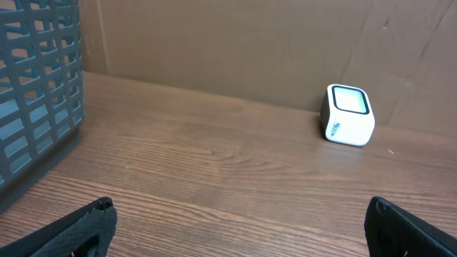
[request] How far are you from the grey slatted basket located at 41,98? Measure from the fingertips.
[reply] 286 millimetres
